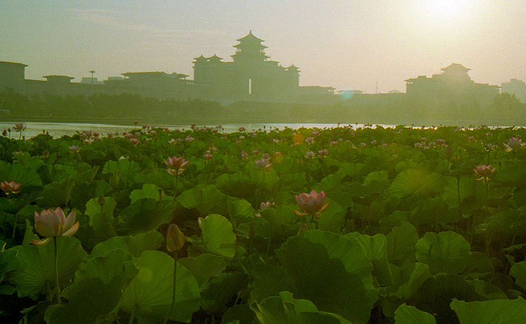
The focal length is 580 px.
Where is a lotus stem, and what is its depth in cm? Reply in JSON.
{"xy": [56, 271], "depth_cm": 256.8}
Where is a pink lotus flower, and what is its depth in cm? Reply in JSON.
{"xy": [54, 225], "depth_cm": 260.0}
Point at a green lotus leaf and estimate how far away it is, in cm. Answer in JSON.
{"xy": [45, 266], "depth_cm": 284.5}
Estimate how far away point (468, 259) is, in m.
3.00
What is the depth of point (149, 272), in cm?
246.7
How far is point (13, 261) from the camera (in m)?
2.77
